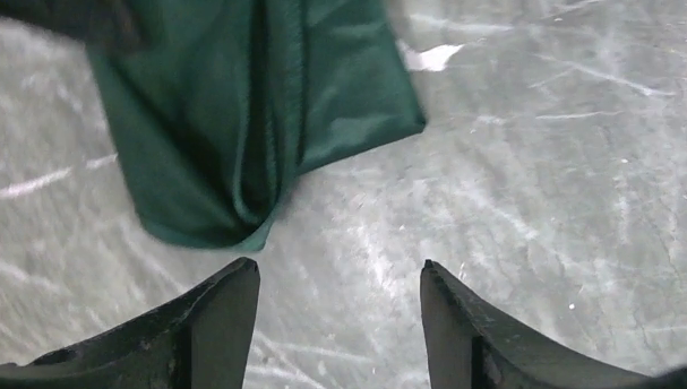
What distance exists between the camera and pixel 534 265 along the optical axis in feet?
0.71

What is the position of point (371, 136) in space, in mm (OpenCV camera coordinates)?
(13, -26, 221)

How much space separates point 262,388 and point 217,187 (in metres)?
0.13

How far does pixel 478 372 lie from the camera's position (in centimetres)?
7.7

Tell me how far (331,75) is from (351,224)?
0.236 feet

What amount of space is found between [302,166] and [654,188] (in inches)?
5.93

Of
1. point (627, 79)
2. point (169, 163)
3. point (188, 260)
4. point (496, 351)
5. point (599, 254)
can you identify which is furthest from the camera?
point (188, 260)

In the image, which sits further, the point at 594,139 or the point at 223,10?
the point at 223,10

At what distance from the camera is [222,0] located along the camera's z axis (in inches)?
8.66

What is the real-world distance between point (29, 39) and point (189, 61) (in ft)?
0.34

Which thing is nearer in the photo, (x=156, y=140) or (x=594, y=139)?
(x=594, y=139)

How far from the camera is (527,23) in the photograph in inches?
7.49

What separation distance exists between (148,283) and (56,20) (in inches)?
6.60

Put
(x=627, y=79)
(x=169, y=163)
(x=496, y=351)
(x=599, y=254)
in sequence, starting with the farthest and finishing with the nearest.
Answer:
(x=169, y=163), (x=599, y=254), (x=627, y=79), (x=496, y=351)

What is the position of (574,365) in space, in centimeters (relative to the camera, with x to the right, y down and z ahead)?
(3.4, 2.5, 6.9)

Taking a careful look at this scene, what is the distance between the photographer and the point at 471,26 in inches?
7.75

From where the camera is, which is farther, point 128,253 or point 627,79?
point 128,253

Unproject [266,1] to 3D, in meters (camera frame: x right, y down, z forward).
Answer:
(-0.033, -0.083, 0.214)

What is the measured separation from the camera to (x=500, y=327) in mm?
90

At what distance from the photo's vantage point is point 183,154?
239 millimetres

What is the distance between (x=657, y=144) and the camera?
0.617 feet

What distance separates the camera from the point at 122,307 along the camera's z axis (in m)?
0.31
